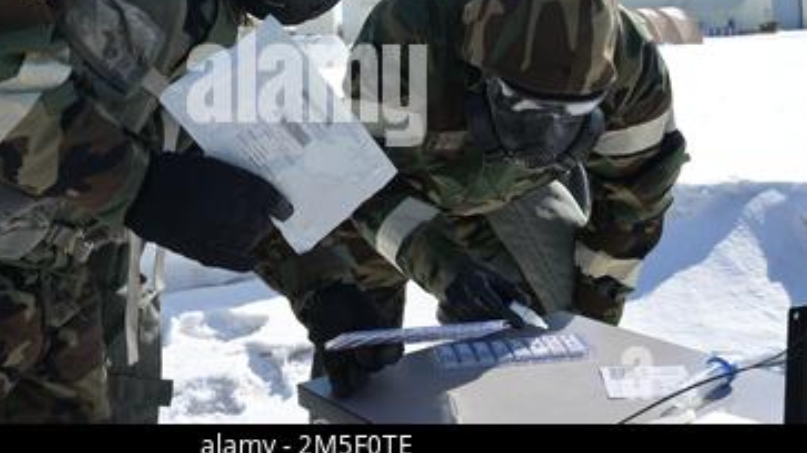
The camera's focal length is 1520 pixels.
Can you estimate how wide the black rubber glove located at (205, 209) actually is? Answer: The black rubber glove located at (205, 209) is approximately 0.4 ft in width.
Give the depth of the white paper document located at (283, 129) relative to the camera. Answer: Looking through the camera, the white paper document located at (283, 129) is about 5.6 ft away.
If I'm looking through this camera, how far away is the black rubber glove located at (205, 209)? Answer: The range from the camera to the black rubber glove located at (205, 209) is 5.5 ft.
